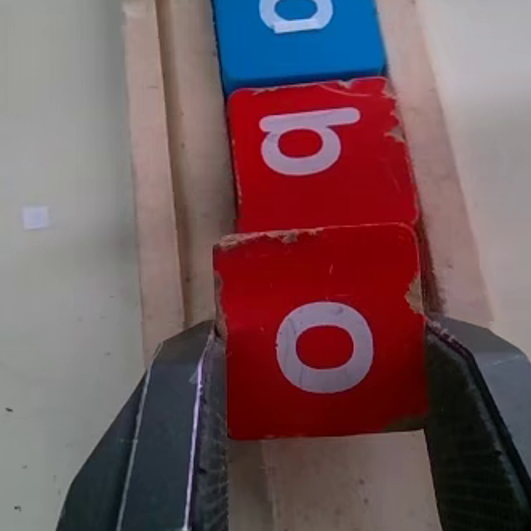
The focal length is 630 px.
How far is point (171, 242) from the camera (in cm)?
11.8
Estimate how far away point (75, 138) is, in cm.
13.1
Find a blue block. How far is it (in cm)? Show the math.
Location: (293, 7)
Endpoints: (217, 23), (374, 5)
Span in the image = √((374 − 217)² + (23 − 5)²) = 158 px
Real span ≈ 3.1 cm
Depth = focal length × real span / span in the image = 630 × 3.1 / 158 = 12.4 cm
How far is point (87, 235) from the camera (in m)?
0.124
